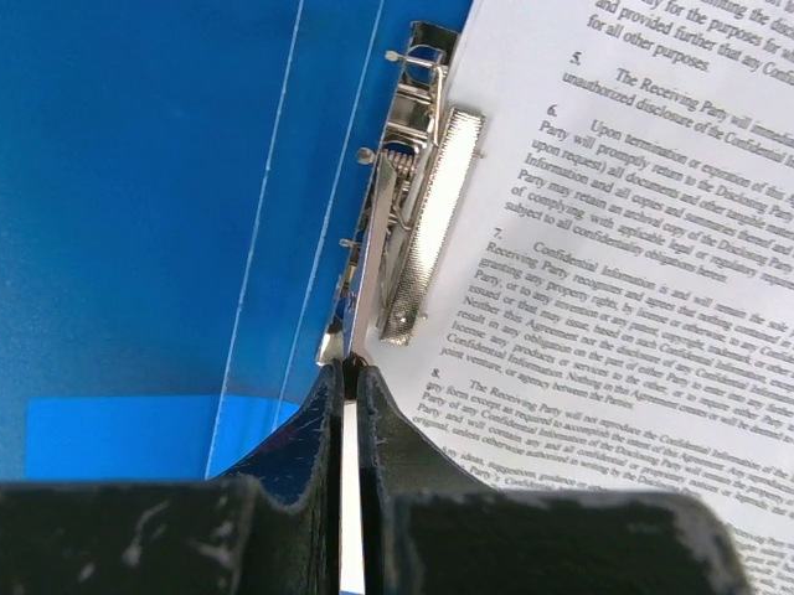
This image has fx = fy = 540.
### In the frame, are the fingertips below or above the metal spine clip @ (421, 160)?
The fingertips appear below the metal spine clip @ (421, 160) in the frame.

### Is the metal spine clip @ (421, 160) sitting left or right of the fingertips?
The metal spine clip @ (421, 160) lies to the gripper's right.

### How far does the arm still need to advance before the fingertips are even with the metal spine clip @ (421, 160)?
The gripper's remaining advance to be level with the metal spine clip @ (421, 160) is 1.6 in.

